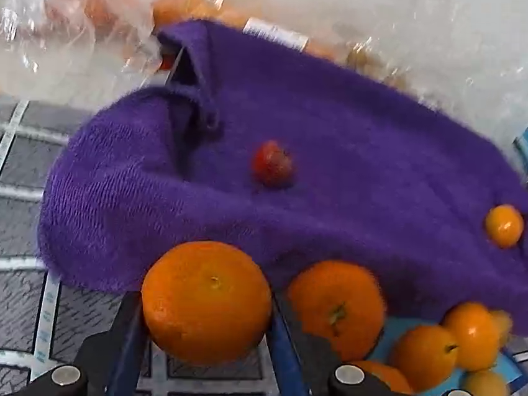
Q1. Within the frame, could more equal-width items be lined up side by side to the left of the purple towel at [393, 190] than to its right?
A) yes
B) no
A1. A

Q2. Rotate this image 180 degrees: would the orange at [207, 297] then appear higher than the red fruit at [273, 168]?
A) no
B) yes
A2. B

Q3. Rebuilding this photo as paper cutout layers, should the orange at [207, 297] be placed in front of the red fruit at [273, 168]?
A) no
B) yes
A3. B

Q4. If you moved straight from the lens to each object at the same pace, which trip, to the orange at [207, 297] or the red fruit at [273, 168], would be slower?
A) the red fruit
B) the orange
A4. A

